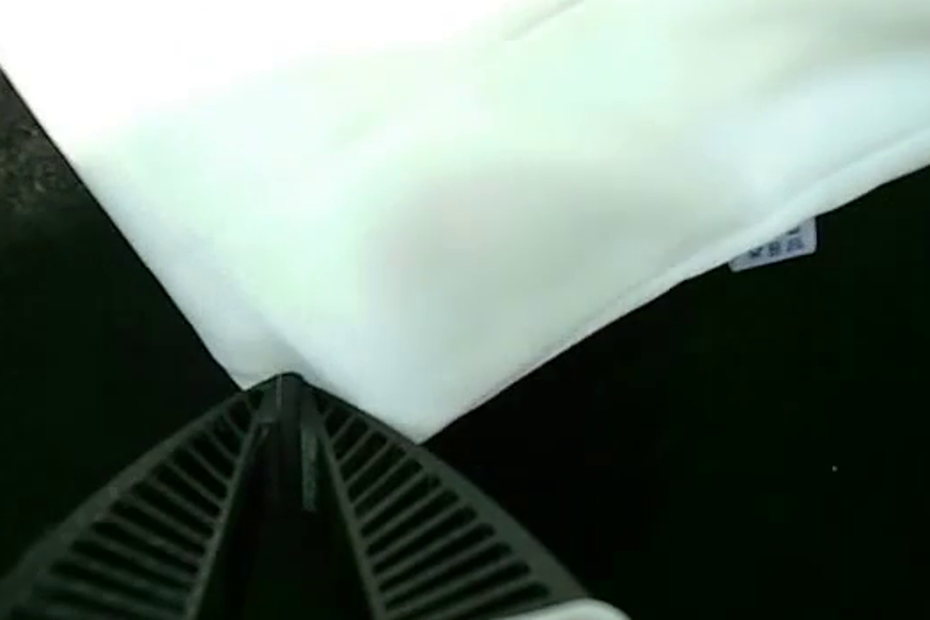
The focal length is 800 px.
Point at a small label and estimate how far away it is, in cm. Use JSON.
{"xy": [801, 241], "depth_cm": 14.4}
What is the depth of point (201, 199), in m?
0.14
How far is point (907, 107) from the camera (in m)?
0.14
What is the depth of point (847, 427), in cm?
15.6
